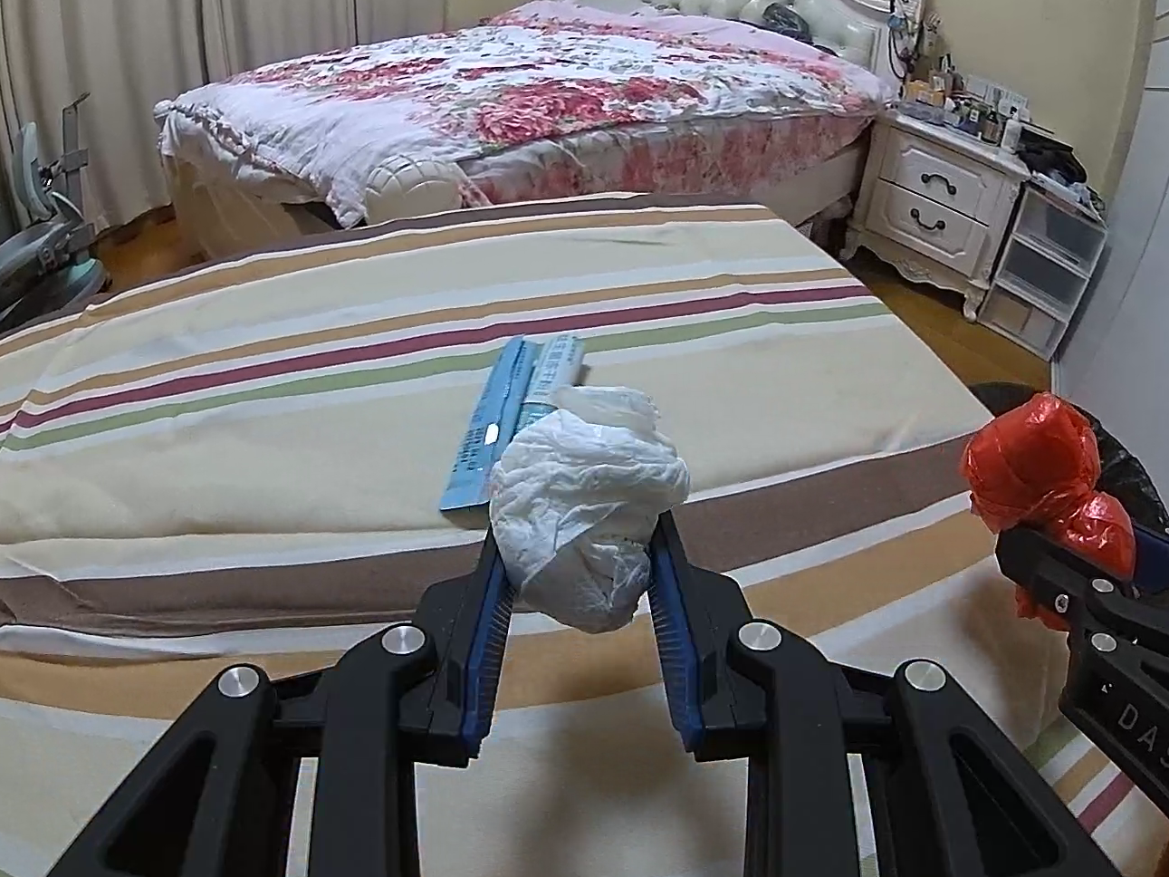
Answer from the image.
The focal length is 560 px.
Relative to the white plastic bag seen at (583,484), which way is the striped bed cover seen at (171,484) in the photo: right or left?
left
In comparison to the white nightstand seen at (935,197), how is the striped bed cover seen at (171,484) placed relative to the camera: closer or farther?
closer
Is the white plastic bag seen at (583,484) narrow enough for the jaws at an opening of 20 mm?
no
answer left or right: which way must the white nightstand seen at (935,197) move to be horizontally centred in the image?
left
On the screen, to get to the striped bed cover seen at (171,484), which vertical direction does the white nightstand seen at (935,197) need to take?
down
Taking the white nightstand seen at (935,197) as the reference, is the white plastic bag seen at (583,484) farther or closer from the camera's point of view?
closer
